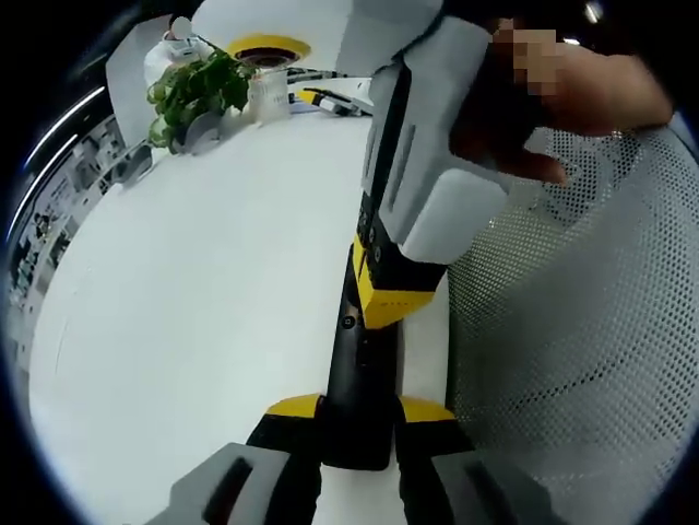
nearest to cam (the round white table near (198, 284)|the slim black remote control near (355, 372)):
the slim black remote control
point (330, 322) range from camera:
5.9 inches
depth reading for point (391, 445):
3.6 inches
